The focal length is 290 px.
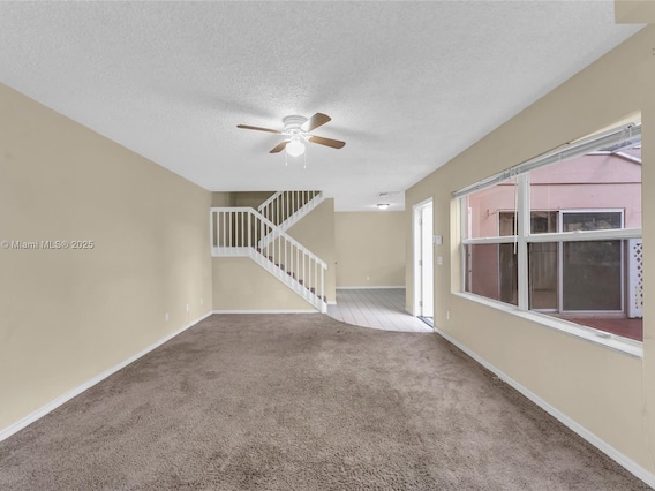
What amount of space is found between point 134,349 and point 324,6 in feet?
12.9

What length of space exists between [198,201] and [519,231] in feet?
16.6

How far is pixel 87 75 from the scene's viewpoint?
74.2 inches

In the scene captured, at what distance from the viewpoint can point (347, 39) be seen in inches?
64.8

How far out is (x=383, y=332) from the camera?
467 cm

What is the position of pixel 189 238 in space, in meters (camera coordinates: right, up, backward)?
(-2.44, 0.13, -5.00)

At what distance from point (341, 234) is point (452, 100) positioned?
288 inches

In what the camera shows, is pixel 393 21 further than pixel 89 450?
No

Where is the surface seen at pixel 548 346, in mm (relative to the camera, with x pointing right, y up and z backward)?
(1755, -807, -2394)

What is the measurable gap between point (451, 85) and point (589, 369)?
219 centimetres

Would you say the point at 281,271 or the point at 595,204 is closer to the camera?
the point at 595,204

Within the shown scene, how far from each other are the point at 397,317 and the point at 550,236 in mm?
3557

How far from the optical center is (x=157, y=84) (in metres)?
2.01

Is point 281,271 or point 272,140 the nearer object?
point 272,140

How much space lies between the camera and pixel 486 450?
1951 millimetres

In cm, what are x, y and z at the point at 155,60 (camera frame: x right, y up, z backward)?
(-108, 115, -175)

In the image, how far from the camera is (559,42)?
1.74m

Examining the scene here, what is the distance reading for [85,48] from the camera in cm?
163

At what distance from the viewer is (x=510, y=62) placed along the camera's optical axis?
75.7 inches

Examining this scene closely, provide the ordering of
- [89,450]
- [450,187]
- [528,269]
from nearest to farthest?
[89,450]
[528,269]
[450,187]

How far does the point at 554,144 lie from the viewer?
231cm

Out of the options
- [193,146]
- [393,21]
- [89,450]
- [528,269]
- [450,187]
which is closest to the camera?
[393,21]

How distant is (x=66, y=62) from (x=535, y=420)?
4108 mm
